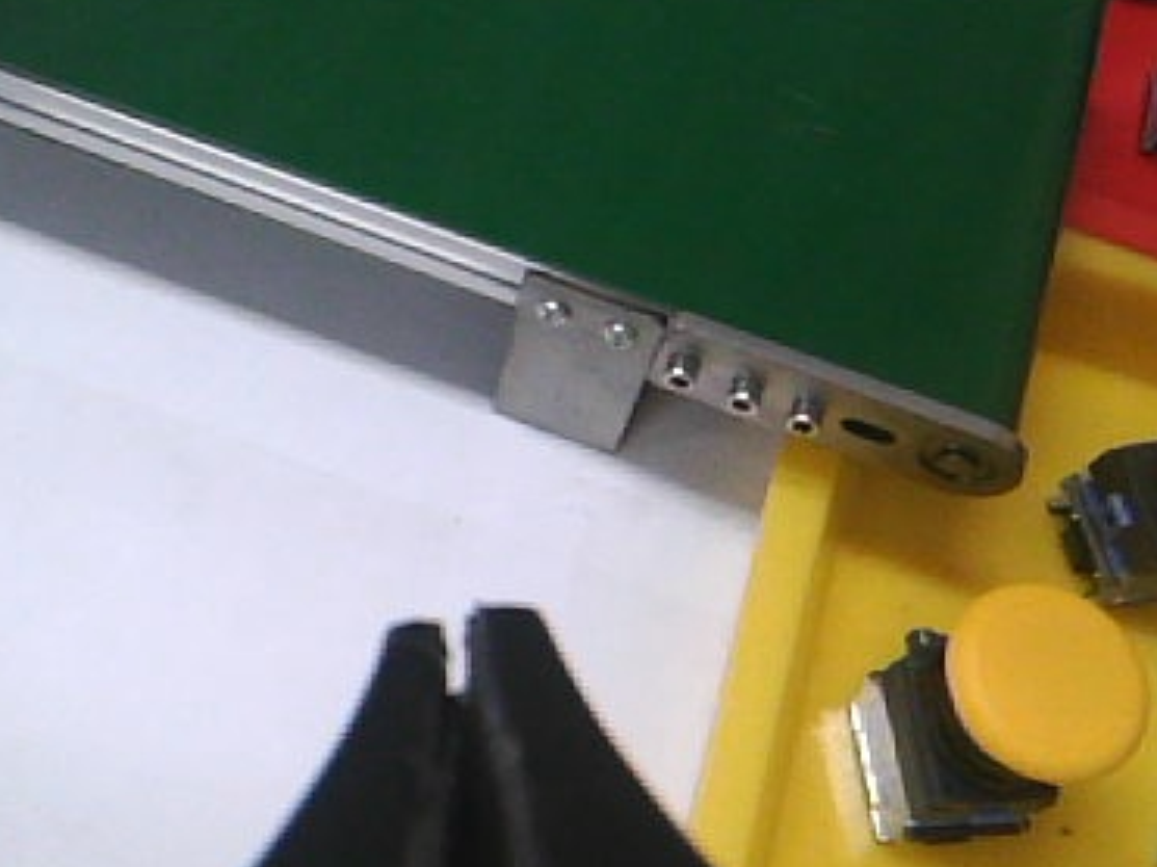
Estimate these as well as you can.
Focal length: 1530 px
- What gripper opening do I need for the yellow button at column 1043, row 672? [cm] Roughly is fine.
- 4 cm
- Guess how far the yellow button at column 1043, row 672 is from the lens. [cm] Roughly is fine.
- 29 cm
